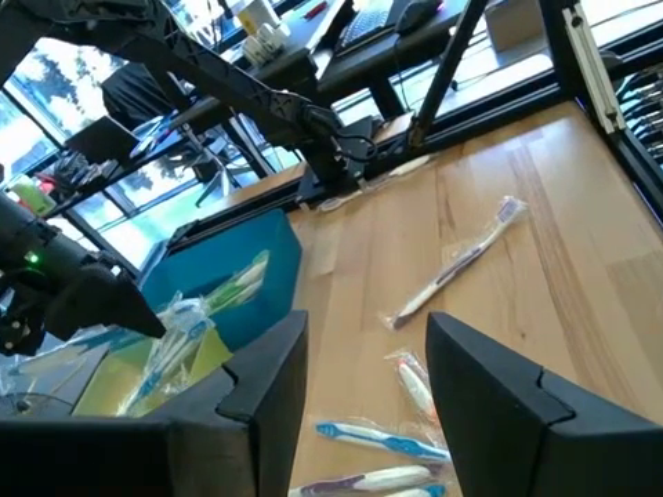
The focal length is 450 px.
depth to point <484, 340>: 3.5 in.
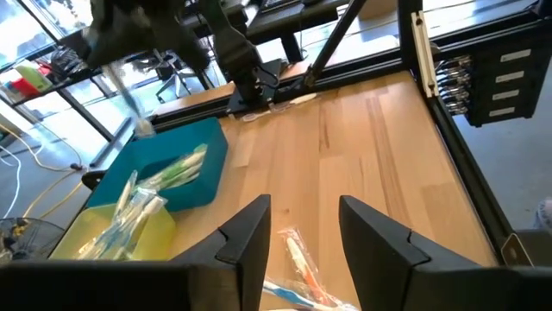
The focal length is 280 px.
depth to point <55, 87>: 82.6 in.
